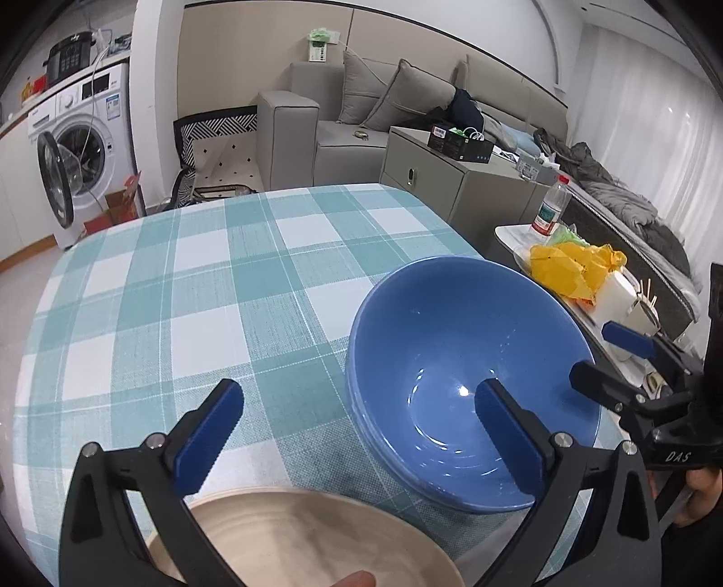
Between the teal-and-white checked cloth seen at (180, 280) and point (269, 469), the distance is 9.2in.
From the lens, point (165, 439) is about 2.4in away.
Looking at point (494, 99) and the teal-and-white checked cloth seen at (180, 280), the one further back is point (494, 99).
Point (193, 396) has a depth from the camera of 7.5in.
From the camera's viewpoint, the farther of point (191, 455) and point (224, 300) is point (224, 300).
From the viewpoint of this photo, point (269, 469) is 6.6in away.
